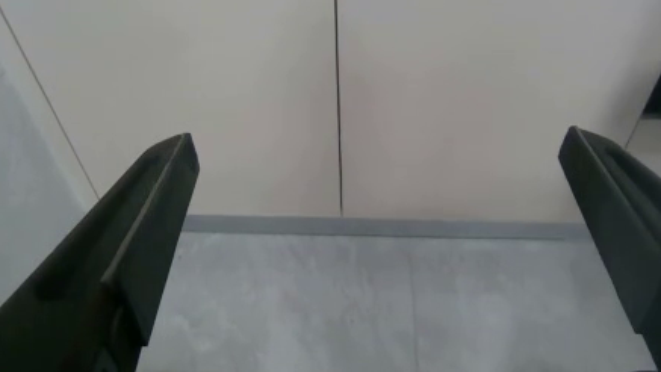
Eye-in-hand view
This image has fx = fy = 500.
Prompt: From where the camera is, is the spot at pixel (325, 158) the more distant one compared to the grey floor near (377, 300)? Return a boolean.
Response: false

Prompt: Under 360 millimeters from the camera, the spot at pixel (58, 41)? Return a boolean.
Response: false

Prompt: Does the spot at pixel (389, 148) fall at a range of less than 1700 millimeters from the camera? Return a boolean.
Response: true

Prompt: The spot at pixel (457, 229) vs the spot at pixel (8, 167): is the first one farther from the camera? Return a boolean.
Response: true

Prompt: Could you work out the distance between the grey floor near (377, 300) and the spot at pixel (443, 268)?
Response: About 141 millimeters.

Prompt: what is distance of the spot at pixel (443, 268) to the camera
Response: Roughly 917 millimeters.

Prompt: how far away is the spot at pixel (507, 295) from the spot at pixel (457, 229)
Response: It comes to 149 millimeters.

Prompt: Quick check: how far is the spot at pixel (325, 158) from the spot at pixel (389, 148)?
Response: I get 98 millimeters.

